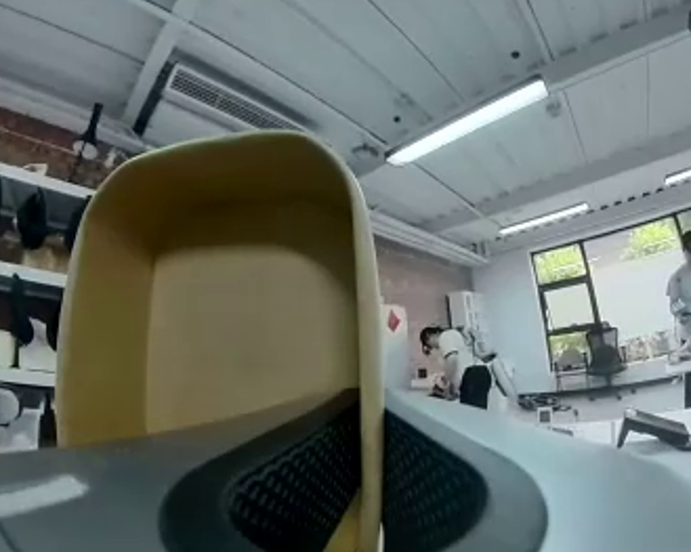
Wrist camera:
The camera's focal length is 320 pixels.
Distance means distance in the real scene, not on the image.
- point (608, 343) to point (400, 51) straight line: 487 cm
- distance from camera to point (626, 55): 126 cm
- camera depth of point (234, 87): 195 cm
- point (547, 11) depth: 128 cm
- point (608, 343) observed depth: 386 cm
- farther target (point (555, 183), point (591, 284)): point (591, 284)
- distance camera to point (400, 51): 168 cm
- point (555, 183) distance from point (626, 55): 207 cm
